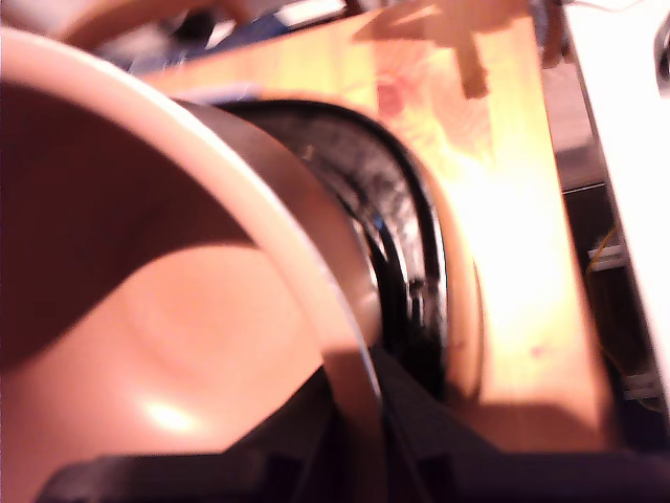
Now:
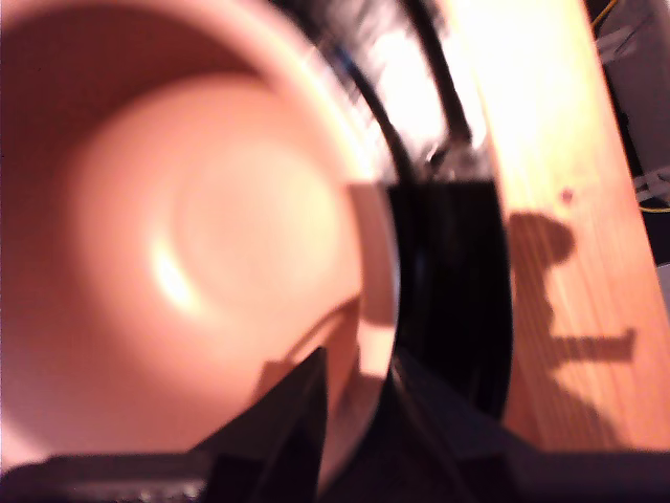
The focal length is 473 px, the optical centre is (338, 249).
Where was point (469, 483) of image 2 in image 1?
on the gripper
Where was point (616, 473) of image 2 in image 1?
on the gripper
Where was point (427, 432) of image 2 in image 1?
on the gripper
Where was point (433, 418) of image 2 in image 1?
on the gripper
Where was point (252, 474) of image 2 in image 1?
on the gripper
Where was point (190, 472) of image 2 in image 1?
on the gripper
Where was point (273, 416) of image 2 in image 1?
on the gripper
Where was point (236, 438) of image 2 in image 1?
on the gripper
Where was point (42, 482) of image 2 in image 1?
on the gripper
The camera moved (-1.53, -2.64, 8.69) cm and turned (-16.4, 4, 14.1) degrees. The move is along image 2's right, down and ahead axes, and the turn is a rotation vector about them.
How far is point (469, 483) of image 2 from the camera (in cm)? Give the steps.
In image 1: it moves with the camera, so can't triangulate
Depth by eye ≈ 7.0 cm
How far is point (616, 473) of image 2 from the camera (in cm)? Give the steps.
In image 1: it moves with the camera, so can't triangulate
Depth by eye ≈ 5.3 cm
